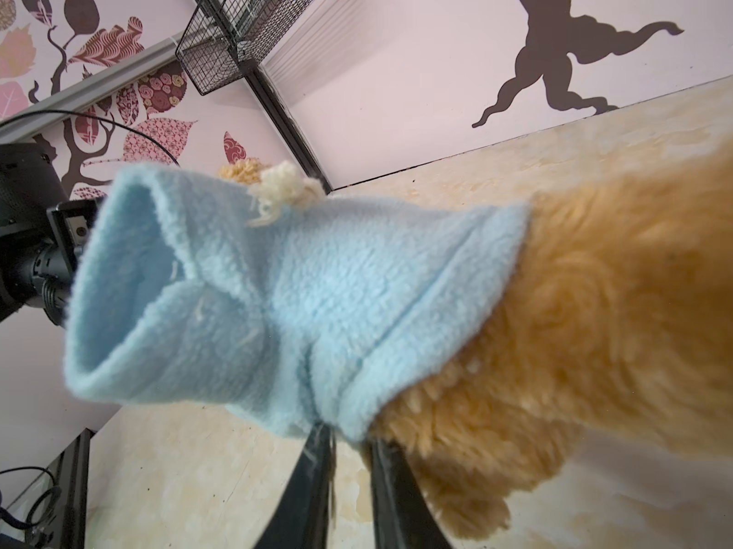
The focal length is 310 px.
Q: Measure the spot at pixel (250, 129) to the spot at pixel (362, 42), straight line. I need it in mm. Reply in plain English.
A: Roughly 352 millimetres in a straight line.
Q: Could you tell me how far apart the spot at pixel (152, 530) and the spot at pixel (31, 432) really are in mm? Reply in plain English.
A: Around 449 millimetres.
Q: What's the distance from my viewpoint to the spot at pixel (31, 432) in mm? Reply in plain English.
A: The camera is 524 millimetres from the spot at pixel (31, 432).
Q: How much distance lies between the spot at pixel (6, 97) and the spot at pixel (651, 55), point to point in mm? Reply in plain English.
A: The distance is about 963 millimetres.
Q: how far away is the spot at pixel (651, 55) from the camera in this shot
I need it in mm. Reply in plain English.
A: 383 millimetres, roughly.
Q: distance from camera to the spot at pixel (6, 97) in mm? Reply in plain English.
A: Close to 474 millimetres.
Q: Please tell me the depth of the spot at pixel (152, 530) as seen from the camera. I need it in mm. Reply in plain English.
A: I'd say 298 millimetres.
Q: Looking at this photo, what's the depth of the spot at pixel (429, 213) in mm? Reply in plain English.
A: I'd say 86 millimetres.
